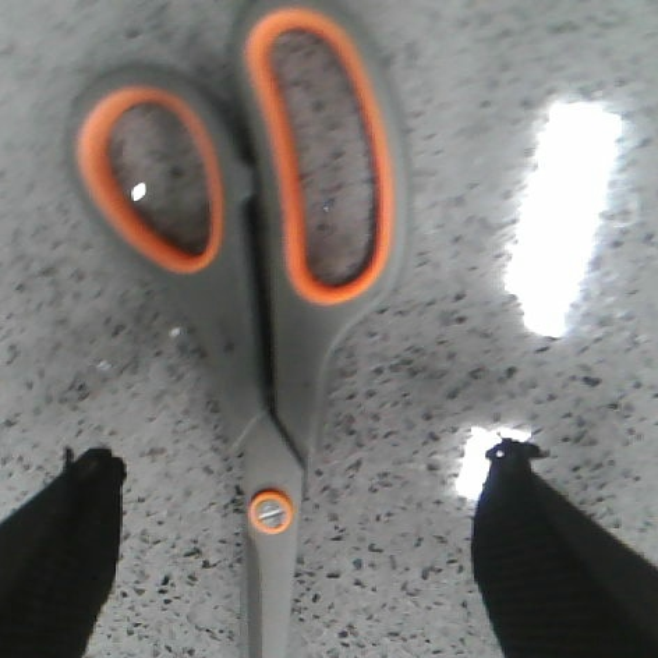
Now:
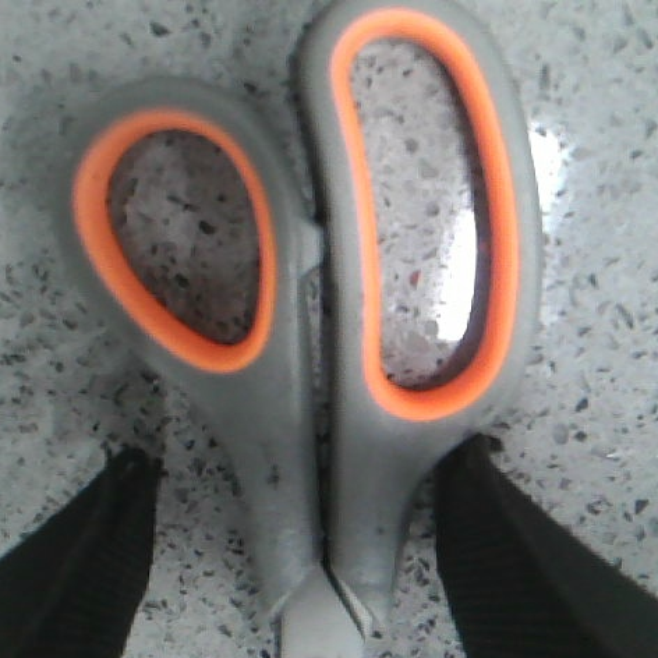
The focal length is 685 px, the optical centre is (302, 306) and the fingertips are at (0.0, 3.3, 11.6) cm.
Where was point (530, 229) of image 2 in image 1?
[400, 161]
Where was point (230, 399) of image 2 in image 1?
[196, 292]
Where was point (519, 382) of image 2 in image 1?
[403, 273]
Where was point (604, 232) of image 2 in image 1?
[466, 163]
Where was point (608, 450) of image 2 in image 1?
[483, 329]
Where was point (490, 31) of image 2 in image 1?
[362, 21]
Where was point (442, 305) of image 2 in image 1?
[351, 223]
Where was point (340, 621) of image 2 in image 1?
[285, 454]
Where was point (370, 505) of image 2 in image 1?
[299, 367]
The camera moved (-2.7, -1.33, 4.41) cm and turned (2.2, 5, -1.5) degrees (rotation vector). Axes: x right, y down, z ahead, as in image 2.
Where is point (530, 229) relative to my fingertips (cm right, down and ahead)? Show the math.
Match in image 1: (400, 161)
Lens distortion: small
Corrected for the turn = (400, 161) rotated by (-2.2, -5, 1.5) degrees = (342, 191)
Disparity in x = 342 - 530 = -188 px
Pixels from centre = 342 - 302 = 40 px
Depth = (focal length * move right - pixels from centre * move ahead) / disparity = (685 * (-2.7) - 40 * 4.41) / (-188) = (-1849.5 - 176.4) / (-188) = -2025.9 / (-188) = 10.8 cm
Right of the camera = (x - centre x) * depth / focal length = (530 - 302) * 10.8 / 685 = 3.6 cm
Down from the camera = (y - centre y) * depth / focal length = (229 - 306) * 10.8 / 685 = -1.2 cm
Offset = (right, down, depth) - fingertips = (3.6, -1.2, 10.8) - (0.0, 3.3, 11.6) = (3.6, -4.5, -0.8) cm
Between the fingers? no
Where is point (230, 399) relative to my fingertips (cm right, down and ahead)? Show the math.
Match in image 1: (196, 292)
Lens distortion: small
Corrected for the turn = (196, 292) rotated by (-2.2, -5, 1.5) degrees = (134, 315)
Disparity in x = 134 - 230 = -96 px
Pixels from centre = 134 - 302 = -168 px
Depth = (focal length * move right - pixels from centre * move ahead) / disparity = (685 * (-2.7) - (-168) * 4.41) / (-96) = (-1849.5 - (-740.88)) / (-96) = -1108.62 / (-96) = 11.5 cm
Right of the camera = (x - centre x) * depth / focal length = (230 - 302) * 11.5 / 685 = -1.2 cm
Down from the camera = (y - centre y) * depth / focal length = (399 - 306) * 11.5 / 685 = 1.6 cm
Offset = (right, down, depth) - fingertips = (-1.2, 1.6, 11.5) - (0.0, 3.3, 11.6) = (-1.2, -1.7, -0.1) cm
Between the fingers? maybe
